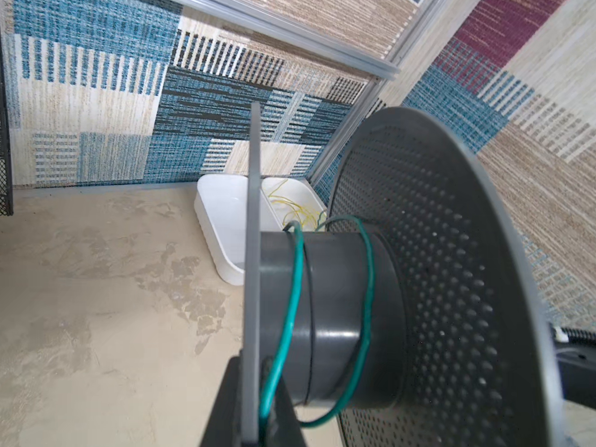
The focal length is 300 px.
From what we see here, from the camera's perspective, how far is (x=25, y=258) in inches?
16.18

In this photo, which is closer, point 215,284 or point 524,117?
point 215,284

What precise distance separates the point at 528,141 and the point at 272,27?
54.8 centimetres

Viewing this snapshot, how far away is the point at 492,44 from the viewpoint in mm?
676

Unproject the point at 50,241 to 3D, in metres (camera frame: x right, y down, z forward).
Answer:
(-0.405, 0.029, 0.444)

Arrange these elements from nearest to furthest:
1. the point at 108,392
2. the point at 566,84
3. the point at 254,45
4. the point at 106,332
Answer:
the point at 108,392, the point at 106,332, the point at 254,45, the point at 566,84

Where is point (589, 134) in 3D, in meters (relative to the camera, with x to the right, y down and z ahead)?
(0.507, -0.150, 0.605)

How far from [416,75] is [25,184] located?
89.2 cm

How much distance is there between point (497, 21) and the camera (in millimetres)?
664

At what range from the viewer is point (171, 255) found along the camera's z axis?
55.4 centimetres

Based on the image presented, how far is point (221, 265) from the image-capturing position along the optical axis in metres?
0.556

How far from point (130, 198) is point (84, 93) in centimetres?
20.3

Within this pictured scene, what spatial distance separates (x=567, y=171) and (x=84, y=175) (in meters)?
0.922

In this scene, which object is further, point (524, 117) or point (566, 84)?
point (524, 117)

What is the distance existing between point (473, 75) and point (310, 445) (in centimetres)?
75.5

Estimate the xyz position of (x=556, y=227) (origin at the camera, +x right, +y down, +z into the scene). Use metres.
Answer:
(0.486, 0.004, 0.656)

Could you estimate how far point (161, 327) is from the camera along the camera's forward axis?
0.468m

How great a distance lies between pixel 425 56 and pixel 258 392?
870 mm

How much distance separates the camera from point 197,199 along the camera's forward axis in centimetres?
61.4

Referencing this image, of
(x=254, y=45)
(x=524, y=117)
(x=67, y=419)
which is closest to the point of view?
(x=67, y=419)

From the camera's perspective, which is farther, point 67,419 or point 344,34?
point 344,34

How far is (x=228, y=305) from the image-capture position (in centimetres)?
55.9

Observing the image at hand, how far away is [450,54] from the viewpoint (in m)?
0.728
